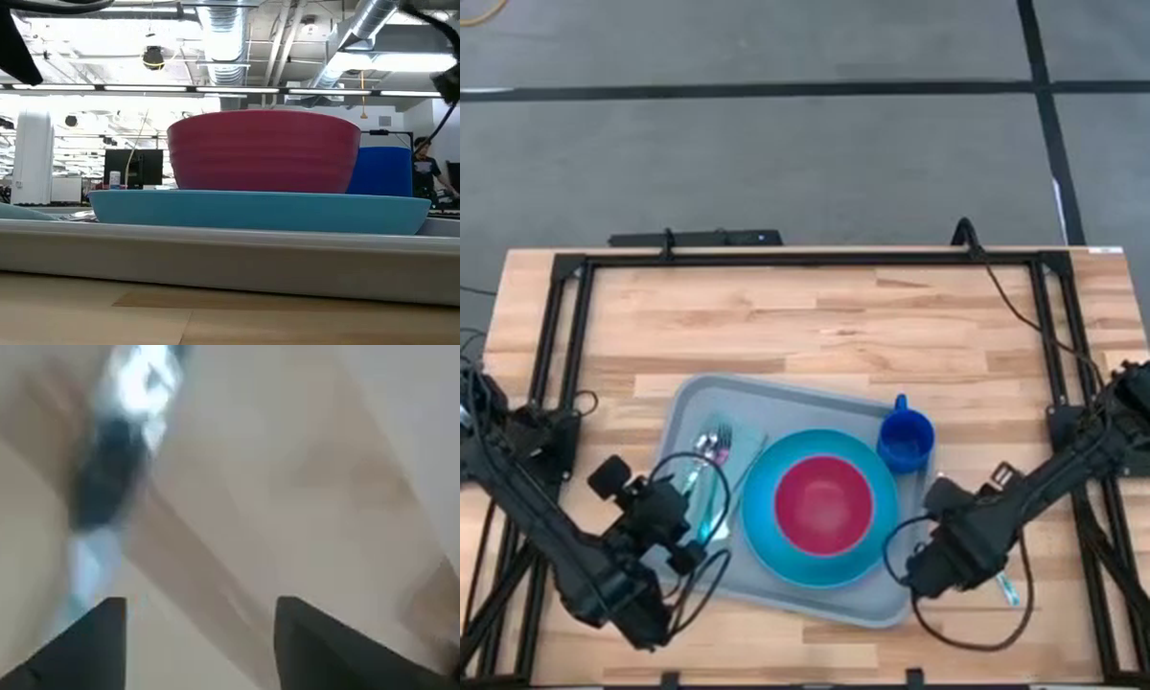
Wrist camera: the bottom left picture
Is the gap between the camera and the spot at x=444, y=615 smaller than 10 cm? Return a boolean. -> False
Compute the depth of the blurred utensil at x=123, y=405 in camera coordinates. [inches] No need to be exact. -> 5 in
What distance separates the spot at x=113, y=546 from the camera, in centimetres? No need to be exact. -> 15 cm
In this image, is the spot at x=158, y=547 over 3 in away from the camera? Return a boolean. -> True
